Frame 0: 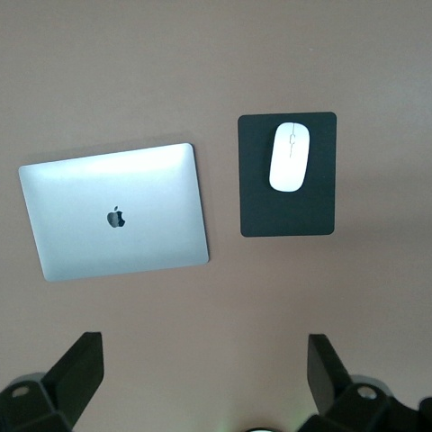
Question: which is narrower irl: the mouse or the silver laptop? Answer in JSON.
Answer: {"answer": "mouse"}

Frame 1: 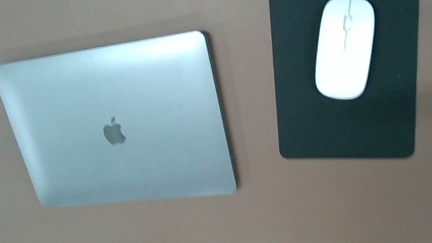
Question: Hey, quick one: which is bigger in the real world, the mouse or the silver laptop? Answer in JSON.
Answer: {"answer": "silver laptop"}

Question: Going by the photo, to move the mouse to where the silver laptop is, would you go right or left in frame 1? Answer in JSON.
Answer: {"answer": "left"}

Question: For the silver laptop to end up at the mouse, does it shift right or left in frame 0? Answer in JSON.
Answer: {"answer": "right"}

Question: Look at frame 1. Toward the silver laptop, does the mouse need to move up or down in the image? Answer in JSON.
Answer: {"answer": "down"}

